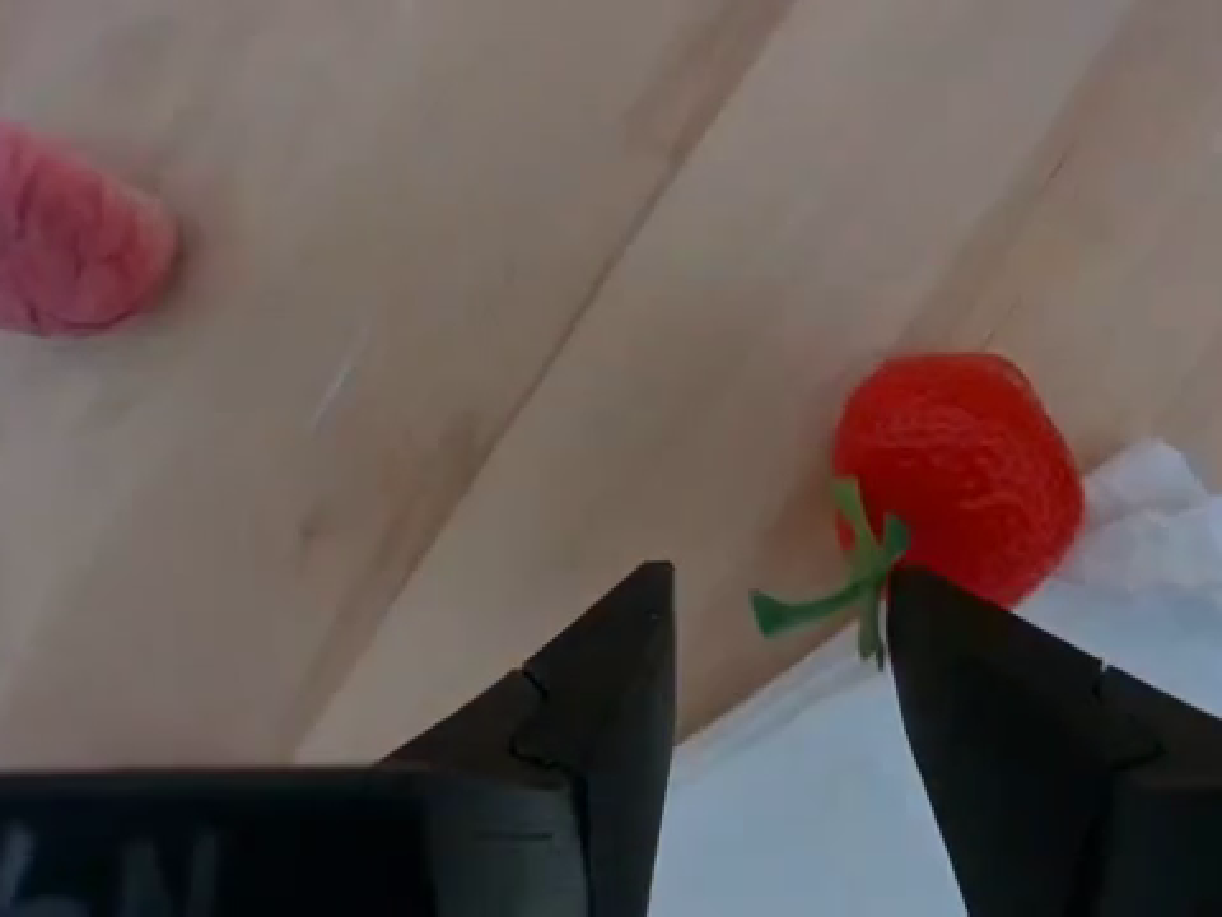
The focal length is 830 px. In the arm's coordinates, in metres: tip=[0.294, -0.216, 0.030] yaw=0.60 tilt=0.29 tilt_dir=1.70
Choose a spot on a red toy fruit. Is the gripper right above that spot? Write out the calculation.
Red toy fruit: at (948, 444)
Spot straight below the gripper: (738, 554)
Gap right in the image ≈ 0.024 m
Gap up in the image ≈ 0.021 m
Image right, in the arm's axes = (cos(yaw), sin(yaw)) = (cos(0.60), sin(0.60)) = (0.825, 0.565)
Image up, in the arm's axes = (-sin(yaw), cos(yaw)) = (-0.565, 0.825)
Move = gap right × image right + gap up × image up = 0.024 × (0.825, 0.565) + 0.021 × (-0.565, 0.825) = (0.008, 0.031) m
Target = tip + move = (0.294, -0.216) + (0.008, 0.031) = (0.302, -0.185) m
Distance to move = √(0.008² + 0.031²) = 0.032 m
Lined up (within 0.02 m)? 0.032 ≥ 0.02, so no
